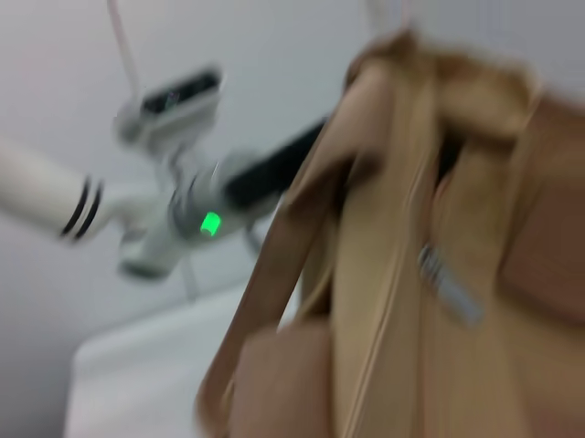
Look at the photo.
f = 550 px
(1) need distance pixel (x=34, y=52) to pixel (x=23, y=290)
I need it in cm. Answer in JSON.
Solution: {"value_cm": 33.9}
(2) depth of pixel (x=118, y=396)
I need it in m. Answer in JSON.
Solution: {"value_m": 0.659}
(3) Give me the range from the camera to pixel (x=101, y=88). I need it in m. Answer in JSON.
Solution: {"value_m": 0.818}
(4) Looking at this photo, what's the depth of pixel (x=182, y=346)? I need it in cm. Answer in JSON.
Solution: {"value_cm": 74.4}
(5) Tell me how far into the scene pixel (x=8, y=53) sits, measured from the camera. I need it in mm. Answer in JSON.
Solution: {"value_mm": 773}
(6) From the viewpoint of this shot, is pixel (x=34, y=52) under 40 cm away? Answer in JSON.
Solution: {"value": false}
